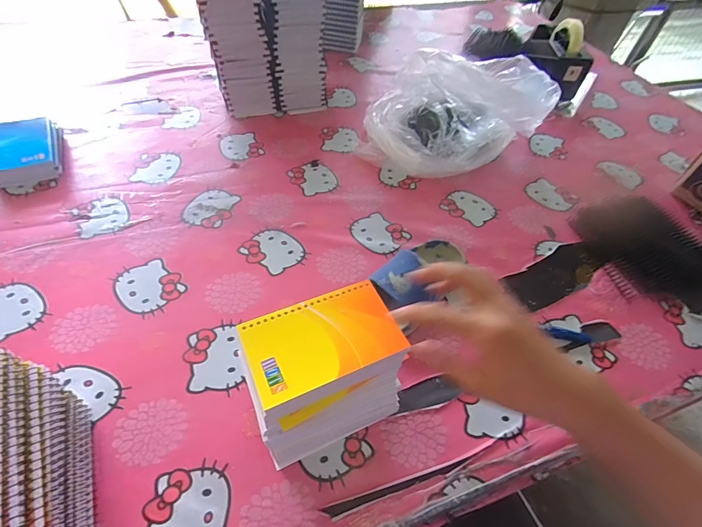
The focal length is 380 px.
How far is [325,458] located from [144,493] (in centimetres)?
16.5

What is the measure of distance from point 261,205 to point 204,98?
13.50 inches

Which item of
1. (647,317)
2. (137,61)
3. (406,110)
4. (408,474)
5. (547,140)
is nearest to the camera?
(408,474)

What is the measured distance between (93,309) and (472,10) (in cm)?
131.0

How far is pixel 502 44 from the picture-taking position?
0.991m

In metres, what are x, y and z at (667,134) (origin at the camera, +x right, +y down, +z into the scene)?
(0.674, -0.274, 0.812)

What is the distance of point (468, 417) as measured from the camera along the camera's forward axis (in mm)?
408

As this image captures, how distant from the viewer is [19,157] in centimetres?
56.9

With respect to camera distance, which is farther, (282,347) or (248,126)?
(248,126)

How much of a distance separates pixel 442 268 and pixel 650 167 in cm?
67.7

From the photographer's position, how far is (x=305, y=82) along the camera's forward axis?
28.62 inches

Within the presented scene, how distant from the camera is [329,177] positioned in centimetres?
64.5

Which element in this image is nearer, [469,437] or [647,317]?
[469,437]

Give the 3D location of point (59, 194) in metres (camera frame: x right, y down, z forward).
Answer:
(-0.444, -0.106, 0.581)

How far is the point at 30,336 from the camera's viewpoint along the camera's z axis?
17.06 inches

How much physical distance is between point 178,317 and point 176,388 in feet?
0.292

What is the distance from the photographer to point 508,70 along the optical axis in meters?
0.708

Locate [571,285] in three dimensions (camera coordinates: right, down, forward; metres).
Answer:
(0.308, 0.031, 0.534)

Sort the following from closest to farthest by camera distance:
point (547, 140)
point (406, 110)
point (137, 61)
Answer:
point (406, 110) → point (547, 140) → point (137, 61)

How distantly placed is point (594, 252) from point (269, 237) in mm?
486

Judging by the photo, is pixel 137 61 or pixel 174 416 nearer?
pixel 174 416

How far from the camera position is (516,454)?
38.8 cm

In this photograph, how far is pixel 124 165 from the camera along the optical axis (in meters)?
0.628
